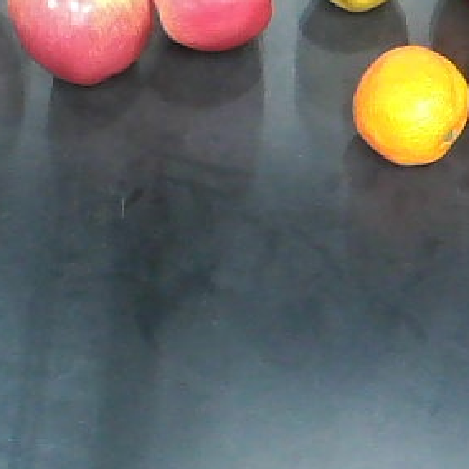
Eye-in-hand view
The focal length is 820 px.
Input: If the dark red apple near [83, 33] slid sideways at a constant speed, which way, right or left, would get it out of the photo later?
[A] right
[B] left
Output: A
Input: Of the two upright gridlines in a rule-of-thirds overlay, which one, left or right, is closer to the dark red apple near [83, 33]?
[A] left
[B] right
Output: A
